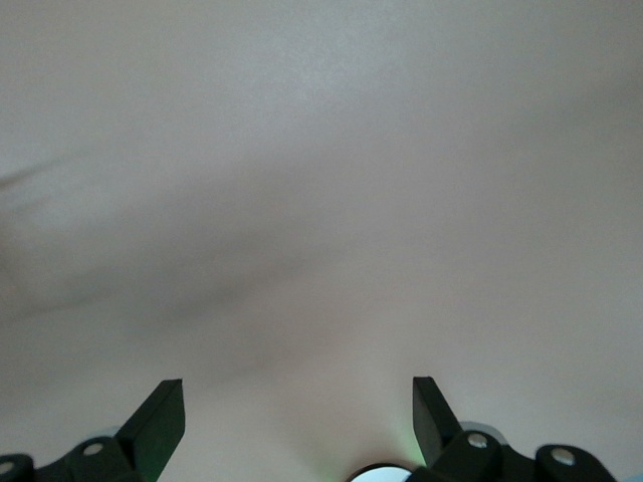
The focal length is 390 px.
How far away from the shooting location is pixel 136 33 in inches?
16.87

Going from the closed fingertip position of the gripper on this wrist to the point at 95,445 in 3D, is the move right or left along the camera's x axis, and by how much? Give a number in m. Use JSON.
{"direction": "left", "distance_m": 0.050}

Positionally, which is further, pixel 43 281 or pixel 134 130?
pixel 43 281

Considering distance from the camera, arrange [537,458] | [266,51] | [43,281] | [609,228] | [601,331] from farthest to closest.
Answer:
[601,331] > [609,228] > [43,281] > [266,51] > [537,458]

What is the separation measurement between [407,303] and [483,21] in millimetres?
378

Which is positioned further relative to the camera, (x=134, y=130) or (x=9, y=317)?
(x=9, y=317)

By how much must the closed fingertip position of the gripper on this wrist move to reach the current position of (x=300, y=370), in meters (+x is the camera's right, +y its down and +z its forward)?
(-0.024, 0.133, 0.424)

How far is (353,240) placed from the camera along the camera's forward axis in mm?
531

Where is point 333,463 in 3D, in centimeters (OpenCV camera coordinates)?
(1.5, 37.3, 65.2)

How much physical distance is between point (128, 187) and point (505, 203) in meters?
0.499

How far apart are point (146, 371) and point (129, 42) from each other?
0.432 meters

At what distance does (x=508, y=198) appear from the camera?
0.536 meters

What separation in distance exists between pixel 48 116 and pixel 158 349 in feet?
1.075

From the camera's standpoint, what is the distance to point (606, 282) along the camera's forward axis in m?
0.597

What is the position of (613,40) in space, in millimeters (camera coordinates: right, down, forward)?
(363, -254, 484)

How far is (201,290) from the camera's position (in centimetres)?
53.1

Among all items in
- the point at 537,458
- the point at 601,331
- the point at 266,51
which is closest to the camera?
the point at 537,458

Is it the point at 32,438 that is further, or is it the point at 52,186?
the point at 32,438

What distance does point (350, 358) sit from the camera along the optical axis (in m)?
0.590

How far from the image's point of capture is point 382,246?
53.9 centimetres

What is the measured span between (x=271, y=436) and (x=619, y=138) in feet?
2.208

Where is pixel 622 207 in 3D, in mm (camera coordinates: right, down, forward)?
(434, -51, 559)

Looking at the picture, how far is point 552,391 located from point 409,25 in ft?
2.021

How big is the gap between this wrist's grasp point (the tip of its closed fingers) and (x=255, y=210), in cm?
36.3

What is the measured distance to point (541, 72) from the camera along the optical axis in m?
0.487

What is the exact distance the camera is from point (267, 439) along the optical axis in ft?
2.039

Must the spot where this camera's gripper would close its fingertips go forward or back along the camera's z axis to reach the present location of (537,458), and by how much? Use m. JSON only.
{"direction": "back", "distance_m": 0.066}
